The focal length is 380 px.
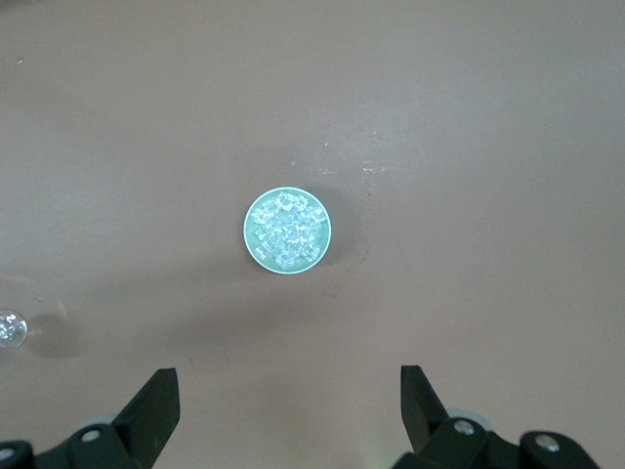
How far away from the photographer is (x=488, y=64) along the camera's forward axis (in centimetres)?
59.0

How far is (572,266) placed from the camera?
2.058 feet

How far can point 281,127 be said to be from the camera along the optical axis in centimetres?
61.1

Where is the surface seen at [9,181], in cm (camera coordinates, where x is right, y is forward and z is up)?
(-51.6, 63.2, 9.3)

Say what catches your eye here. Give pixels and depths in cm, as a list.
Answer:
- pale green round dish (253, 247): 58.9 cm

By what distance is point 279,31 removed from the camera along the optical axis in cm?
59.2

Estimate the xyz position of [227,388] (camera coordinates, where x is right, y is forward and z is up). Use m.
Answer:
(-0.156, 0.670, -0.271)

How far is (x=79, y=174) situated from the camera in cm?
62.8

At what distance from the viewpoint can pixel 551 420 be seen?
0.666 metres

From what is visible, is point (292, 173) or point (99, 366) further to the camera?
point (99, 366)

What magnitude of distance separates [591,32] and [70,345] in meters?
1.006

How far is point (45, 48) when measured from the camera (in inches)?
23.77

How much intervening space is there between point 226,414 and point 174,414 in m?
0.598

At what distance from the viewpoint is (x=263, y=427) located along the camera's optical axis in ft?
2.229

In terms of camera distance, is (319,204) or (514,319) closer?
(319,204)

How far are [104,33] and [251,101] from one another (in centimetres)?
25.8

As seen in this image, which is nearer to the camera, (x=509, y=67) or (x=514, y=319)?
(x=509, y=67)

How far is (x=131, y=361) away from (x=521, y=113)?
782mm
